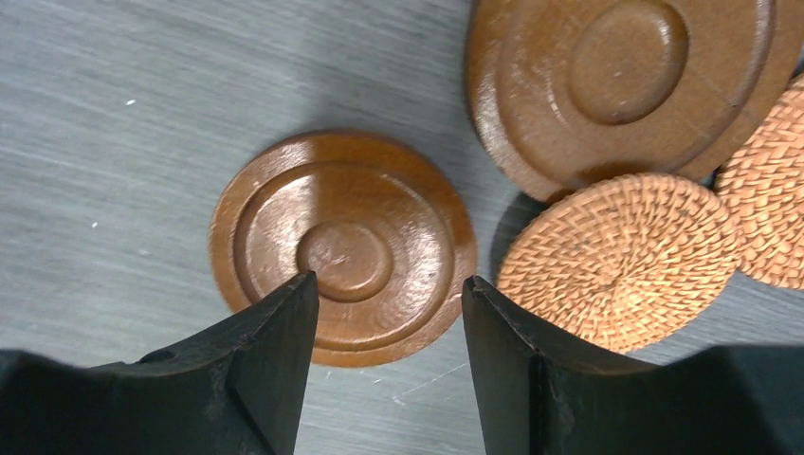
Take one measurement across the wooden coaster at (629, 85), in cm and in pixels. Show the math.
True size ≈ 10.8 cm
Edges: (468, 100), (775, 100)
Size in the image = 775 − 468 = 307 px
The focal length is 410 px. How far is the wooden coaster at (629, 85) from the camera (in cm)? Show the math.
Depth = focal length × true size ÷ size in the image = 410 × 10.8 ÷ 307 = 14.4 cm
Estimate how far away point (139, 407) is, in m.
0.048
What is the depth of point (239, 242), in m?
0.166
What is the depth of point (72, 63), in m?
0.143
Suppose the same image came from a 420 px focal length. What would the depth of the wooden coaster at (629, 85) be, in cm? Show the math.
Depth = focal length × true size ÷ size in the image = 420 × 10.8 ÷ 307 = 14.8 cm
